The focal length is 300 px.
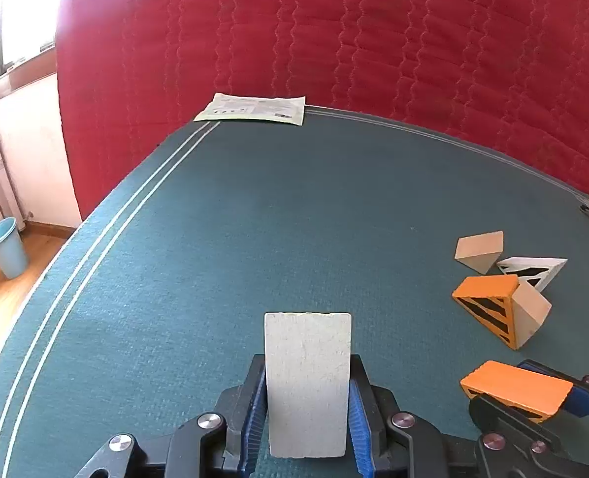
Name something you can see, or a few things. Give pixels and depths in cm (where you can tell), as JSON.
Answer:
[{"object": "green table", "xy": [258, 234], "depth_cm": 21.1}, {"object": "blue bin", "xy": [7, 253]}, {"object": "upright white block", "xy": [308, 381], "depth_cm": 9.7}]

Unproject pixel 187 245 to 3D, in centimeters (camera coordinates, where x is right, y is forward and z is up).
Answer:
(-7.2, 19.8, -0.3)

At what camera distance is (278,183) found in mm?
265

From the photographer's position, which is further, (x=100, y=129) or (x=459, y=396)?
(x=100, y=129)

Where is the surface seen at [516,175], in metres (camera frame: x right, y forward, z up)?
(0.339, 0.374, 0.113)

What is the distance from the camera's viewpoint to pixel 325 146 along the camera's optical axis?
334 millimetres

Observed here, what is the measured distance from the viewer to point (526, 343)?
15.2cm

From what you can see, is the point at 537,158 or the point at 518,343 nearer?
the point at 518,343

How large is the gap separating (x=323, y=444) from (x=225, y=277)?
0.113 metres

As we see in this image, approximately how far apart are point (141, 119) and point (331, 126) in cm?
38.9

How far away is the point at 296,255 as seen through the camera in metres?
0.198

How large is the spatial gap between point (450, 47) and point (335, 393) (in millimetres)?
518

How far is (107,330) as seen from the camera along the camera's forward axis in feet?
0.470

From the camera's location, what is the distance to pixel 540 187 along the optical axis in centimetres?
36.6

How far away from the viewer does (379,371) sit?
0.138m

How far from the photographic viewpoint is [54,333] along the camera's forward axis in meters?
0.136

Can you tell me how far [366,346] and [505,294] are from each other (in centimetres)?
9.2

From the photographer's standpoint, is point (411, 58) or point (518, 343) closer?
point (518, 343)
